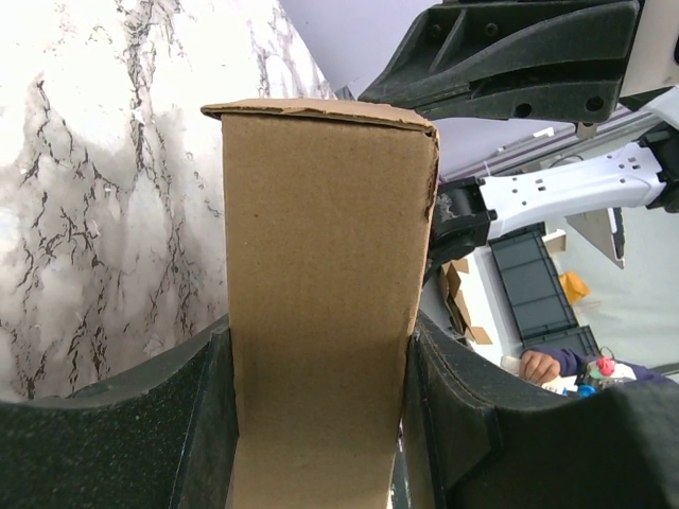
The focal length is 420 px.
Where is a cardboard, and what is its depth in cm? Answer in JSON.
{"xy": [331, 179], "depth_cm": 9.5}
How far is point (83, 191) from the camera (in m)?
0.17
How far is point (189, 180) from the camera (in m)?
0.24
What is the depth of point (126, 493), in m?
0.06
